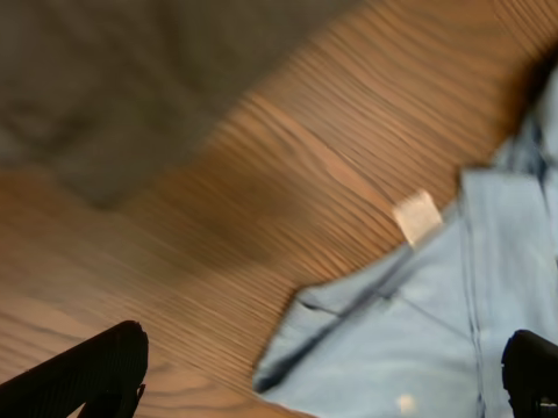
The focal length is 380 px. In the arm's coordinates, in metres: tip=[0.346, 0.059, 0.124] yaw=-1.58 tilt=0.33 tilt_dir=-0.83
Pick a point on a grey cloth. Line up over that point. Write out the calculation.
Grey cloth: pixel (100, 81)
Spot straight below the gripper: (271, 216)
Gap right in the picture ≈ -0.061 m
Gap up in the picture ≈ 0.066 m
Picture right, in the arm's axes = (cos(yaw), sin(yaw)) = (cos(-1.58), sin(-1.58)) = (-0.009, -1.000)
Picture up, in the arm's axes = (-sin(yaw), cos(yaw)) = (1.000, -0.009)
Move = gap right * picture right + gap up * picture up = -0.061 * (-0.009, -1.000) + 0.066 * (1.000, -0.009) = (0.067, 0.060) m
Goal = tip + move = (0.346, 0.059) + (0.067, 0.060) = (0.413, 0.119) m
Distance to move = sqrt(0.067^2 + 0.060^2) = 0.090 m
Already lined up (within 0.02 m)? 0.090 >= 0.02, so no
